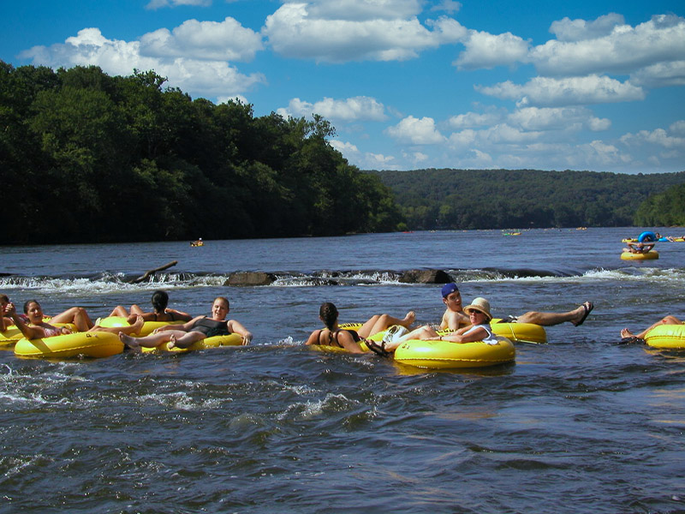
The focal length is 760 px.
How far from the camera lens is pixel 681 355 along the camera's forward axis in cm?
973

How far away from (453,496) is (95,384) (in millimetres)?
5153

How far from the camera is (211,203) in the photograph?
66750mm

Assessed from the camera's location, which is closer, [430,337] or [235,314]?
[430,337]

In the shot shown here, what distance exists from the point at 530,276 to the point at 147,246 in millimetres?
30506

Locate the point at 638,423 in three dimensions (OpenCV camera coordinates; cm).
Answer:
(257, 144, 659)

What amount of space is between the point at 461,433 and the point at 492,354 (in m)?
2.81

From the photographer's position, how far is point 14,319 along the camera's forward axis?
32.7 feet

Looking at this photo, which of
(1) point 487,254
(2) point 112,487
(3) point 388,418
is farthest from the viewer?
(1) point 487,254

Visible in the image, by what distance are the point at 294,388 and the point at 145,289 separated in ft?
48.8

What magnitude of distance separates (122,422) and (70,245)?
45403mm

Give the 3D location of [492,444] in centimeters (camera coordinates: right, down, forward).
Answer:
(121, 150, 611)

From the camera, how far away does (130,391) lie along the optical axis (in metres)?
8.31

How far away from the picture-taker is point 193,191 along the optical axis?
214 feet

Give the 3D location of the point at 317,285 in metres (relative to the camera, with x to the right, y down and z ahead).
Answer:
(-0.75, 0.85, 22.45)

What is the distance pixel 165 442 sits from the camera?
6.40 m

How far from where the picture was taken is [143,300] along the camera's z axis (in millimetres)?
19141

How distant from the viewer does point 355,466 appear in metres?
5.68

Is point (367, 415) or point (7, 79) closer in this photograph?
point (367, 415)

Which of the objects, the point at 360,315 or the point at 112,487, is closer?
the point at 112,487

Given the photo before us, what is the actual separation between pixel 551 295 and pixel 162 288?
11.0 metres

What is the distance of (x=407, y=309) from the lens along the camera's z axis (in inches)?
644

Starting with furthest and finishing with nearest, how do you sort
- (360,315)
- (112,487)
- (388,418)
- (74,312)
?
(360,315)
(74,312)
(388,418)
(112,487)
